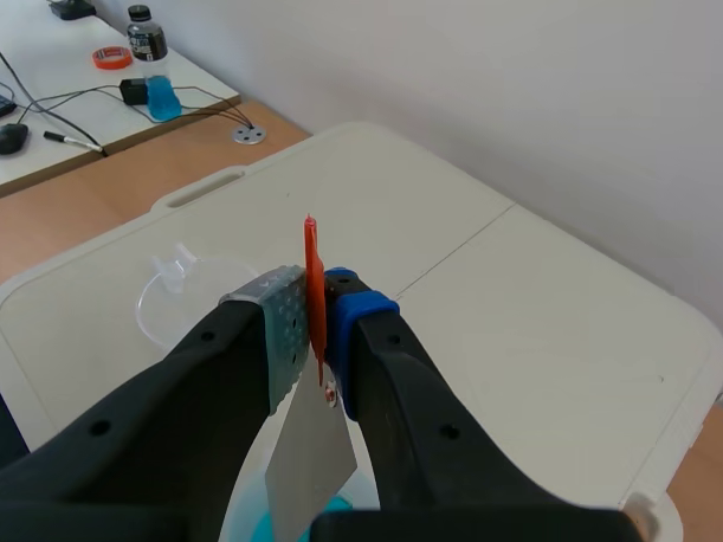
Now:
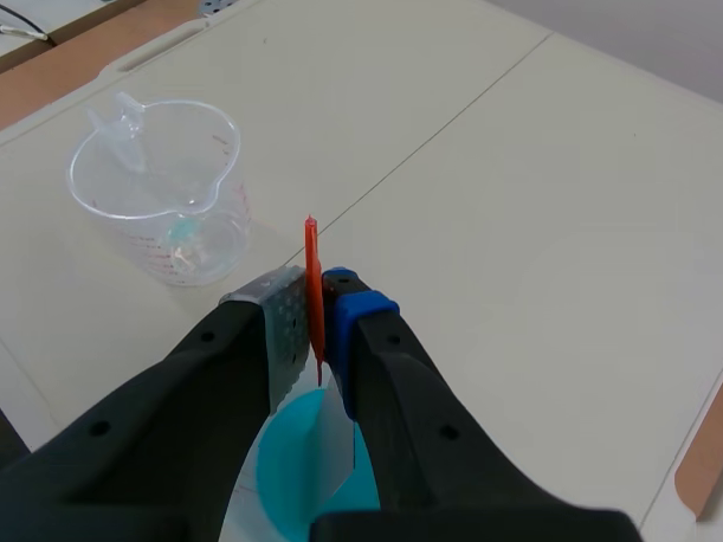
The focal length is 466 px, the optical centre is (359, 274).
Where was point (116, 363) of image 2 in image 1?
hidden
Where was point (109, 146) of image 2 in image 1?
[166, 285]
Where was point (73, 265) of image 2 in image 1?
[117, 368]
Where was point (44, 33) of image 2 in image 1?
[99, 146]
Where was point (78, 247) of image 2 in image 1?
[123, 353]
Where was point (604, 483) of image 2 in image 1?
out of view
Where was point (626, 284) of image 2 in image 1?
[555, 422]
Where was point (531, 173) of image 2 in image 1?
[488, 322]
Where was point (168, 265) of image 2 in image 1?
hidden
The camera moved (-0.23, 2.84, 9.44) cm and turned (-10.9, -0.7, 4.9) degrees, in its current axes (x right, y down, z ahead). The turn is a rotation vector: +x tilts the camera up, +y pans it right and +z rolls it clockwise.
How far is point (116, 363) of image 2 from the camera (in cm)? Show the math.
In image 1: hidden, so can't triangulate
Depth ≈ 28.5 cm
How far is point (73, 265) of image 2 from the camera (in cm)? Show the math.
In image 1: (117, 368)
Lens distortion: small
Without the rotation = (117, 368) rotated by (10.9, 0.7, -4.9) degrees = (135, 297)
Parallax in x = 135 - 73 = 62 px
Pixels from centre = 135 - 359 = -224 px
Depth = (focal length × move right - pixels from centre × move ahead) / parallax = (466 × (-0.23) - (-224) × 9.44) / 62 = (-107.18 - (-2114.56)) / 62 = 2007.38 / 62 = 32.4 cm
